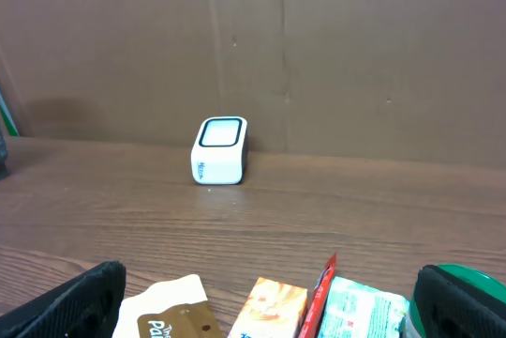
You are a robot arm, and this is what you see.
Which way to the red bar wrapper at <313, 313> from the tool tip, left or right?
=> right
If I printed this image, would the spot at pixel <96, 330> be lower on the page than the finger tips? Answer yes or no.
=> yes
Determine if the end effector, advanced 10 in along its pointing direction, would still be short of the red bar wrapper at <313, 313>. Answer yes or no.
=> no
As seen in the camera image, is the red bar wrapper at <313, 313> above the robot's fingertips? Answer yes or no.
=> no
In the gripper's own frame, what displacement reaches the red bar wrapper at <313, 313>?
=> right: 1.4 in / down: 6.0 in / forward: 4.5 in
